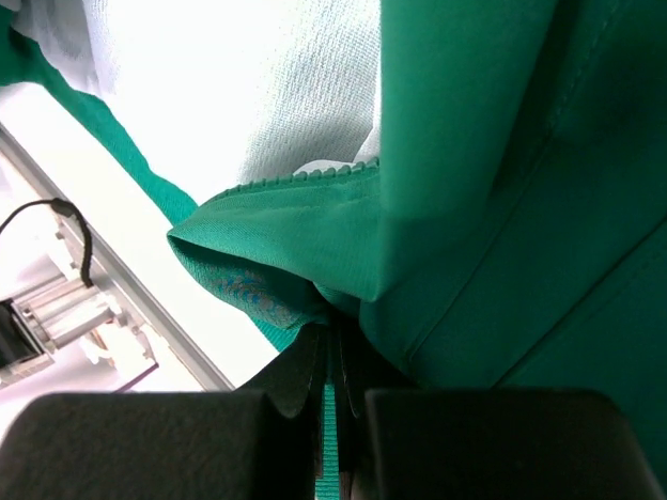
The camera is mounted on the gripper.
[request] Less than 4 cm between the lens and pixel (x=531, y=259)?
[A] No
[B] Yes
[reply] A
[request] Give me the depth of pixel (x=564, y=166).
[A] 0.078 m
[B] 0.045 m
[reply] A
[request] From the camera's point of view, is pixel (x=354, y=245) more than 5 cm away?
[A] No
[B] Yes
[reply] B
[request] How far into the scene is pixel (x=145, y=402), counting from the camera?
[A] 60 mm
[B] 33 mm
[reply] B
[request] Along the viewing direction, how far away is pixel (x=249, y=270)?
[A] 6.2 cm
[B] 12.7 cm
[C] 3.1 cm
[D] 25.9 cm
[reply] B
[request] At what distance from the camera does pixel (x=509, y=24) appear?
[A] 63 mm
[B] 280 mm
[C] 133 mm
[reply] A
